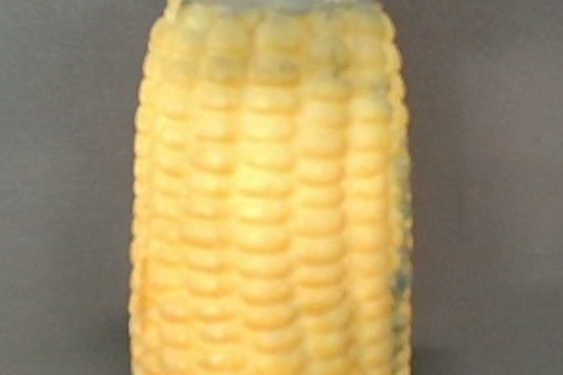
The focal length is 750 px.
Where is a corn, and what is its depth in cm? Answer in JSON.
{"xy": [273, 212], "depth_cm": 10.9}
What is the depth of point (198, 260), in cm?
11.2
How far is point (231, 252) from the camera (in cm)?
11.0
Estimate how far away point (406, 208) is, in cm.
11.9
